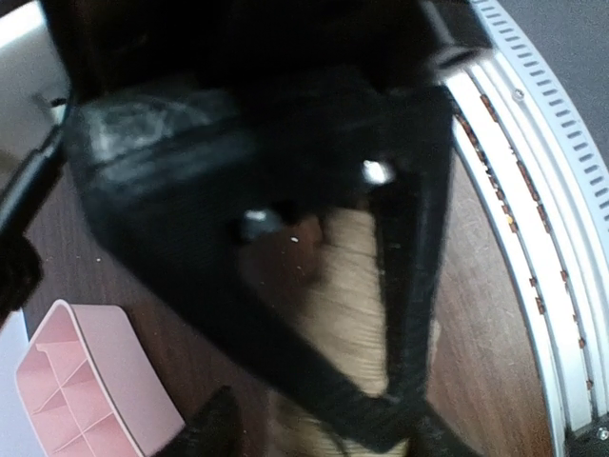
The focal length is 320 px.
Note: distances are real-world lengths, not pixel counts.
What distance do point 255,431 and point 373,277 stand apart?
27.5cm

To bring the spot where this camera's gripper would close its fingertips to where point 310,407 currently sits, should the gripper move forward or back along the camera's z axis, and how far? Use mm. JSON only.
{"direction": "back", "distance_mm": 34}

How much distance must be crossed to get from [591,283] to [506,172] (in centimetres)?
12.0

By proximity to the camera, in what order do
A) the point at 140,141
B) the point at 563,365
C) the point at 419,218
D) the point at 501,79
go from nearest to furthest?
the point at 140,141
the point at 419,218
the point at 563,365
the point at 501,79

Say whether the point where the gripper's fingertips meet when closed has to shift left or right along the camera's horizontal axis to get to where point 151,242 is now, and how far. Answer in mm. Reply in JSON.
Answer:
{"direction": "left", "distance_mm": 21}

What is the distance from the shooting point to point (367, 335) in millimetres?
67

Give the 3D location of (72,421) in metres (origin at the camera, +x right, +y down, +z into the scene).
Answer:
(-0.348, 0.265, 0.322)

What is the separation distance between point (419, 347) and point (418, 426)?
24 millimetres

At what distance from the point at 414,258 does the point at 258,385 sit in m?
0.26

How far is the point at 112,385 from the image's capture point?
9.24 inches

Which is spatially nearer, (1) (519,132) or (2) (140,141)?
(2) (140,141)

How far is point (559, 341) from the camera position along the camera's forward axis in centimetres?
20.1

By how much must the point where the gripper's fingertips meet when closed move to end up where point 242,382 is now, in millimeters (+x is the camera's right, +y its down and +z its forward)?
(-67, 82, 182)

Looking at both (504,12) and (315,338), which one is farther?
(504,12)

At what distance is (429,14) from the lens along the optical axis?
36 millimetres

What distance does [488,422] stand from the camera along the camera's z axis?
0.693 feet

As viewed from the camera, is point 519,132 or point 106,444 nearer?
point 519,132

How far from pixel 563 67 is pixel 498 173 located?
143 mm

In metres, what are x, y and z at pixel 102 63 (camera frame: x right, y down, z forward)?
(-0.028, -0.023, 0.031)

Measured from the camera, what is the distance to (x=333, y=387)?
0.06 meters

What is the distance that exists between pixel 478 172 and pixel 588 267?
0.13m

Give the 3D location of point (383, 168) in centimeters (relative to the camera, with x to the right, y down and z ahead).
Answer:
(1.2, -1.2, 5.3)

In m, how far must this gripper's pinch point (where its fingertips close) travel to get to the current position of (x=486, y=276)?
0.19

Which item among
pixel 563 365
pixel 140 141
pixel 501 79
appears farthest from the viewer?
pixel 501 79

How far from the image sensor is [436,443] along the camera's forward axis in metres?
0.06

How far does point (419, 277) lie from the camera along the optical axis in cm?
6.3

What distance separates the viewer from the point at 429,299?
0.07 m
